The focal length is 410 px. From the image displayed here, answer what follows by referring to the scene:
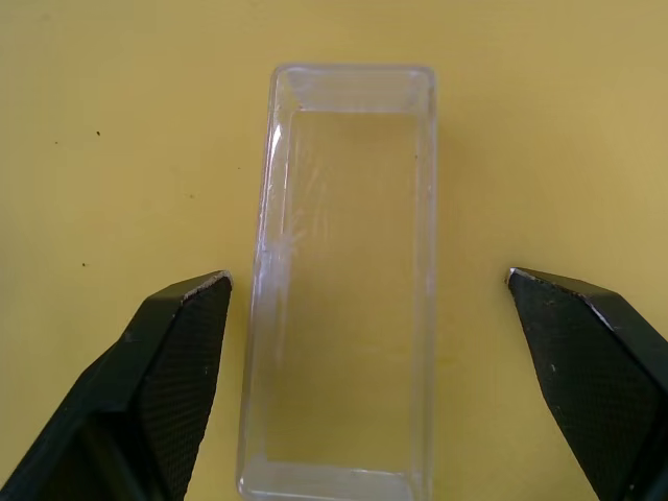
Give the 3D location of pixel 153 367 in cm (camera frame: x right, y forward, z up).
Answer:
(-2.7, 6.1, -1.8)

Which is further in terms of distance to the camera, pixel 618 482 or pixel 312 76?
pixel 312 76

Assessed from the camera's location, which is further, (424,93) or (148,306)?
(424,93)

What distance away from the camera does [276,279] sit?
0.332ft

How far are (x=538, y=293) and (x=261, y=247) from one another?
0.065 meters

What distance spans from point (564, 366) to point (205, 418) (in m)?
0.071

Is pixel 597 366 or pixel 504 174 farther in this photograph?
pixel 504 174

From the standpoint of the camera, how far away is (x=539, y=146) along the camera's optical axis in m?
0.104

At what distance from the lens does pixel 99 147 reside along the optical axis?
113mm

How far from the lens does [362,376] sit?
9.6 centimetres

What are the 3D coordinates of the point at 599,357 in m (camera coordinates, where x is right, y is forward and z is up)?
(0.046, 0.068, -0.018)

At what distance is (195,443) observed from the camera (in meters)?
0.076

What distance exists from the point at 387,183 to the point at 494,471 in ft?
0.229

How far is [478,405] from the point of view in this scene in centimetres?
9.1

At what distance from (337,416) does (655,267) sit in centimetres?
8.5

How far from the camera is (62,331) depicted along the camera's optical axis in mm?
104

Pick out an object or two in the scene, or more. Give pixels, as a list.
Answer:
- clear cover (346, 282)

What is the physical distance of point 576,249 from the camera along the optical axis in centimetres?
9.9
